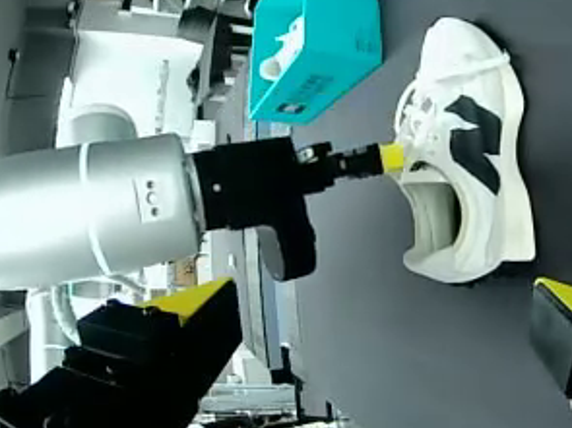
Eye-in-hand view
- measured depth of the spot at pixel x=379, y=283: 64.1 centimeters
